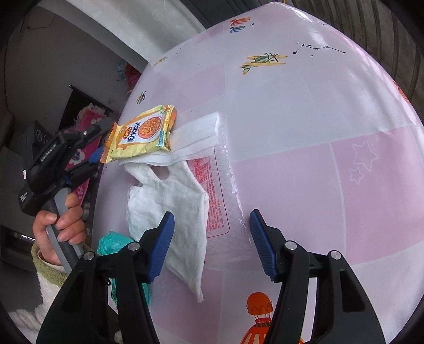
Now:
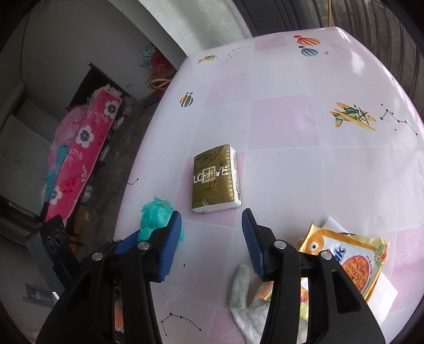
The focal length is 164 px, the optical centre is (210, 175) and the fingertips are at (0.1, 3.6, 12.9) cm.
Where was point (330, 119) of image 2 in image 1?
[239, 71]
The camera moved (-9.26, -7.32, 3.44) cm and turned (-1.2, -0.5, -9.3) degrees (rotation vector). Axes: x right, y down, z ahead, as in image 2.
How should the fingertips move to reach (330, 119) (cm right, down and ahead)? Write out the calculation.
Match in image 1: (239, 71)
Lens distortion: too large to triangulate
Depth by eye ≈ 16.5 cm
Right of the camera ≈ 16.1 cm
Down from the camera ≈ -7.4 cm
Offset = (right, down, depth) - fingertips = (16.1, -7.4, 16.5) - (0.1, 3.6, 12.9) = (16.0, -11.0, 3.6) cm
If I closed now, would that point be between the fingertips? no
